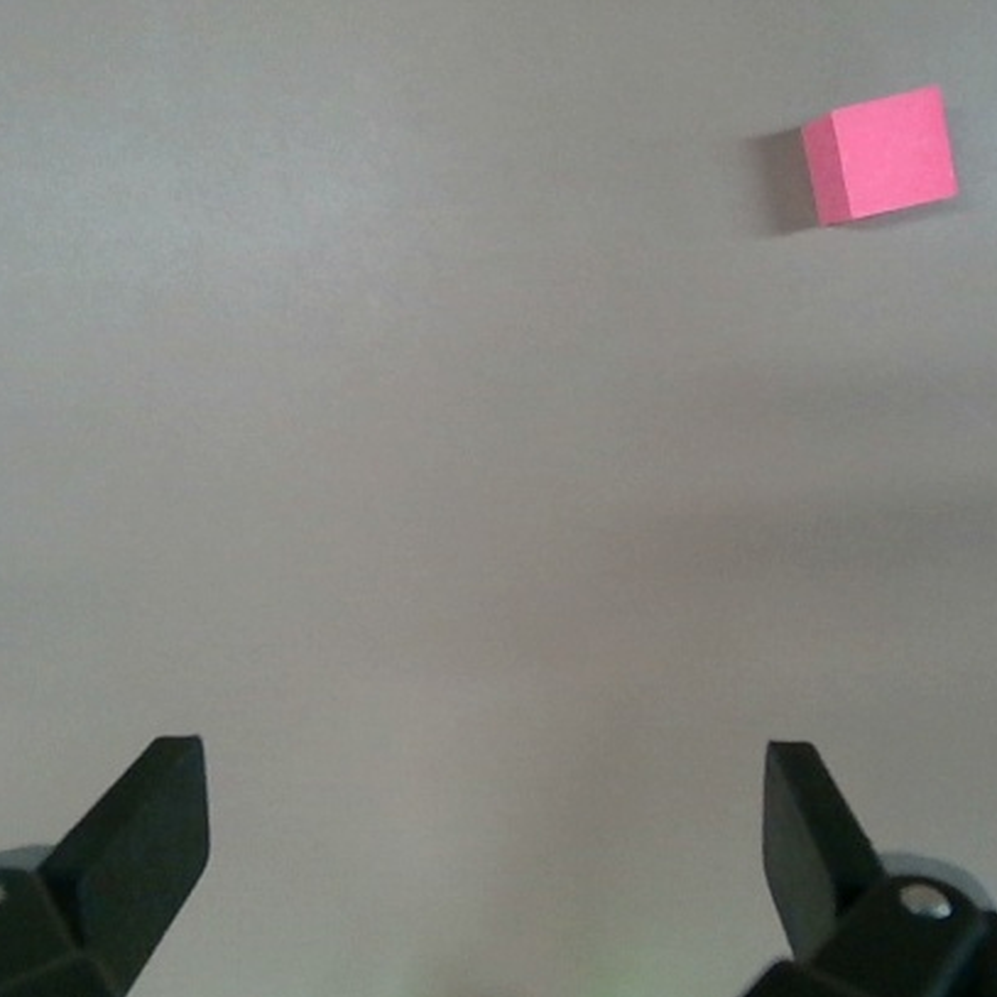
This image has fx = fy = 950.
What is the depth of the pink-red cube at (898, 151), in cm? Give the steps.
Actual size: about 7.3 cm
Edges: (812, 171), (948, 140)
Apparent size = sqrt((948 - 812)^2 + (171 - 140)^2) = 139 px
Depth = focal length * actual size / apparent size = 950 * 7.3 / 139 = 49.9 cm
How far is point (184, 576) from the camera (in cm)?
61.2
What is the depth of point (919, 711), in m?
0.63
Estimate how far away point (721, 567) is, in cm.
61.0
